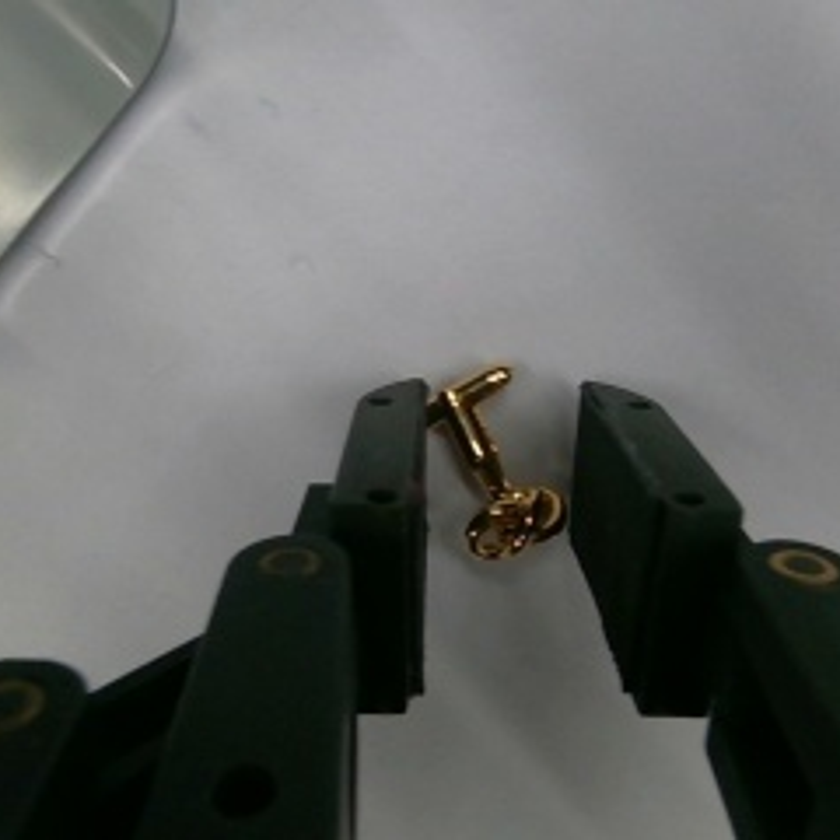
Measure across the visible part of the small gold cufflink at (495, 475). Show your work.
Actual size ≈ 2.5 cm
Endpoints: (459, 384), (523, 543)
Size in the image = sqrt((523 - 459)^2 + (543 - 384)^2) = 171 px
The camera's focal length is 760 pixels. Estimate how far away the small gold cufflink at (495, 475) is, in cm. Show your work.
Depth = focal length * actual size / size in the image = 760 * 2.5 / 171 = 11.1 cm
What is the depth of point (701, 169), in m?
0.104
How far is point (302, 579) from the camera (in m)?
0.067
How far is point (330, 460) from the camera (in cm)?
11.2
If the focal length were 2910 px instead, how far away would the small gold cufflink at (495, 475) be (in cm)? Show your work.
Depth = focal length * actual size / size in the image = 2910 * 2.5 / 171 = 42.5 cm
